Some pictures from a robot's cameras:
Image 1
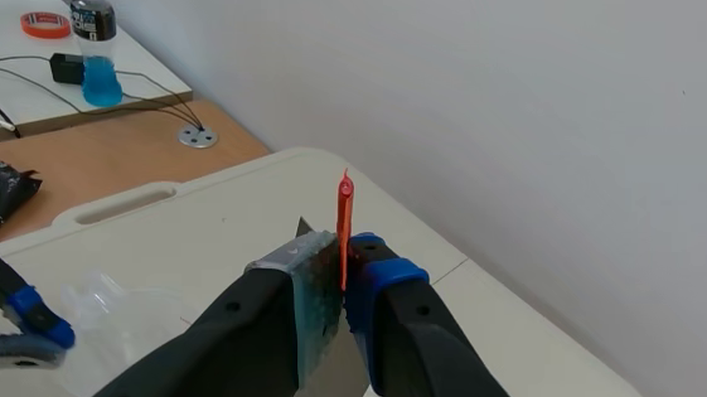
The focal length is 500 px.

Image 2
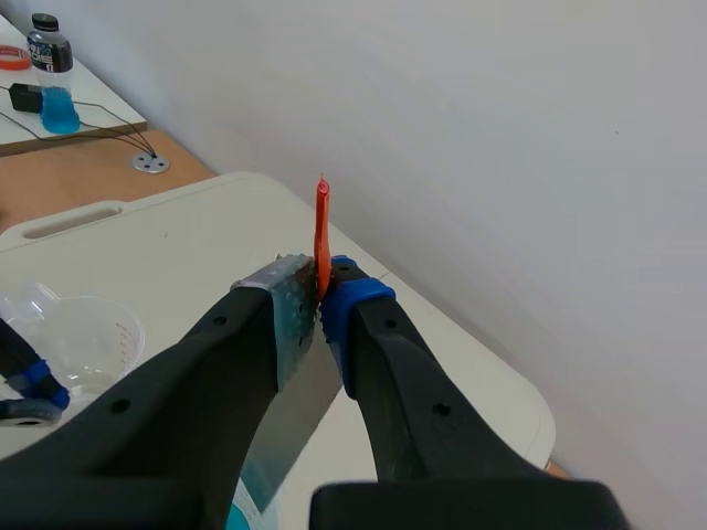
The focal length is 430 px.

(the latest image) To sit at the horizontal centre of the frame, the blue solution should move right.
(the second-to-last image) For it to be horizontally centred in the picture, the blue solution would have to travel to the right.
